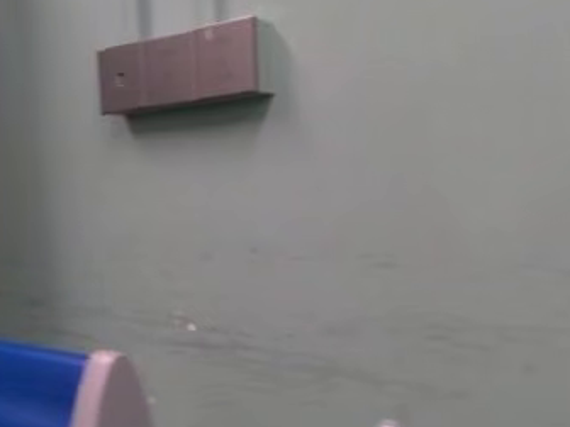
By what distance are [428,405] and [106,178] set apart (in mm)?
549

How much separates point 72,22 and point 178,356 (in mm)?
507

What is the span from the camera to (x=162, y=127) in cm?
89.8

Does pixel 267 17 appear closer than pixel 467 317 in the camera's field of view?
No

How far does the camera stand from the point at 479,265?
66.4 centimetres

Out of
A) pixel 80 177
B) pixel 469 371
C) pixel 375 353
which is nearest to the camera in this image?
pixel 469 371

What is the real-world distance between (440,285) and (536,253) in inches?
4.12

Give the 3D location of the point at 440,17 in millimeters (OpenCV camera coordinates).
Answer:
(158, -198, 678)

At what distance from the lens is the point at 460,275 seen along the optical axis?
67.5cm

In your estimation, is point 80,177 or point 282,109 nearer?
point 282,109

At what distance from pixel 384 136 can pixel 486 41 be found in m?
0.141

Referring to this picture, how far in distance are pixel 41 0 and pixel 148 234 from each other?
0.406 meters

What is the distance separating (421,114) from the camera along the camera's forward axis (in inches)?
27.31

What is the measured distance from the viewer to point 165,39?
0.836 meters

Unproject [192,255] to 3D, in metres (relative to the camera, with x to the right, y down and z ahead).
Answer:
(-0.120, 0.055, 0.880)

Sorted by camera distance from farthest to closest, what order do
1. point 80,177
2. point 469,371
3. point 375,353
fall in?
1. point 80,177
2. point 375,353
3. point 469,371

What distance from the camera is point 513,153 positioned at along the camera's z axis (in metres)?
0.643

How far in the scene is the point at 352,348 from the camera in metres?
0.748

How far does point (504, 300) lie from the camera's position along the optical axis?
65.1cm

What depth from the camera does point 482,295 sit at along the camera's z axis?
66.3 cm

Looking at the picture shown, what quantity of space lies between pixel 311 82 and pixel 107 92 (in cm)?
29.7

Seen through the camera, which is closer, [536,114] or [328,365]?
[536,114]

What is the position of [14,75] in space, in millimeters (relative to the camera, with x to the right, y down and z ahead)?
(-426, -218, 1068)
